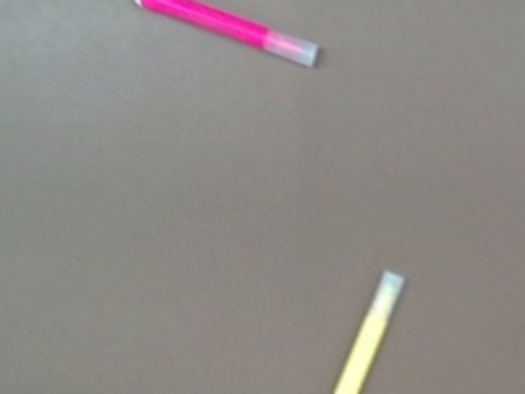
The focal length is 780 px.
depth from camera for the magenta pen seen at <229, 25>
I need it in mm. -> 562 mm
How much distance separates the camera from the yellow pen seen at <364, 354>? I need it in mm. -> 566 mm
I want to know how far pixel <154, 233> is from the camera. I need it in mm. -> 590 mm
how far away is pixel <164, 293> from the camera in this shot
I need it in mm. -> 591 mm
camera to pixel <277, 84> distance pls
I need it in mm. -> 567 mm
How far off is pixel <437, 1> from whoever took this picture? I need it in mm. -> 544 mm
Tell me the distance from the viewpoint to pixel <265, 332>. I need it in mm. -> 580 mm
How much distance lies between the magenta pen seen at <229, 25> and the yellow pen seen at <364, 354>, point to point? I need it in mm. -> 254 mm
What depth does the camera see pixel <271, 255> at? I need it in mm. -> 575 mm
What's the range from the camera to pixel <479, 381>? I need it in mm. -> 554 mm
